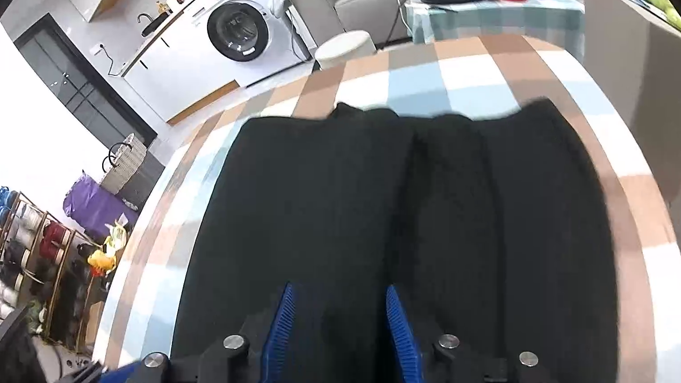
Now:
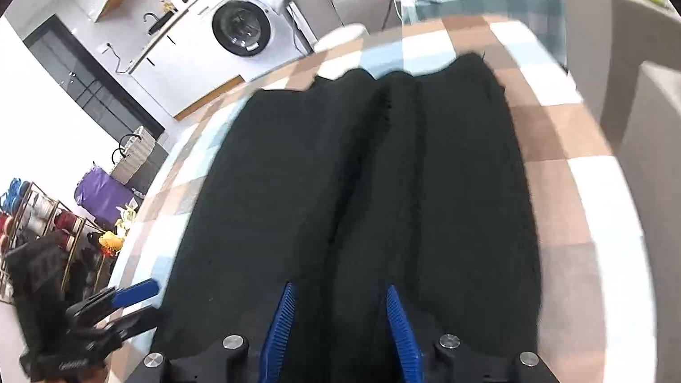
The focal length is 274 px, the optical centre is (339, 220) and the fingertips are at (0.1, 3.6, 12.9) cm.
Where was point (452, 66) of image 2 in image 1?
[521, 114]
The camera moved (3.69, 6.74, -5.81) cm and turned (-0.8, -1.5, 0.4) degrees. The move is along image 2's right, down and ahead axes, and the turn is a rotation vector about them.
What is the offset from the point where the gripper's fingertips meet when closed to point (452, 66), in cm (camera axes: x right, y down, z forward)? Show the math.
Same point in image 1: (521, 114)
Lens distortion: too large to triangulate
Depth by eye ~ 22.4 cm
Right of the camera ~ 11.3 cm
Down from the camera ~ -15.4 cm
Offset = (right, down, depth) - fingertips = (11.3, -15.4, 22.4) - (0.1, 3.6, 12.9) = (11.2, -19.0, 9.5) cm
Would the fingertips close on that exact spot? no
